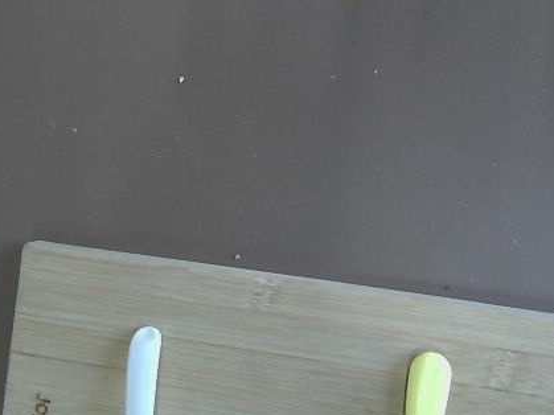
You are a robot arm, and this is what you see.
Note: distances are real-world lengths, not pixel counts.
Straight-line distance, point (x=85, y=305) to point (x=440, y=12): 26.4 cm.
The camera is separated from point (x=85, y=305) by 35.7 cm.
The estimated depth of point (x=110, y=374) from the camera is 35.7 cm.
Measured from the camera, point (x=440, y=12) is 34.2 cm away.
Going straight from point (x=56, y=175) to point (x=373, y=5) covers 21.5 cm.
Looking through the camera, point (x=418, y=261) is about 35.2 cm away.
The direct distance between point (x=140, y=378) and point (x=110, y=374) works out to 2.8 cm.
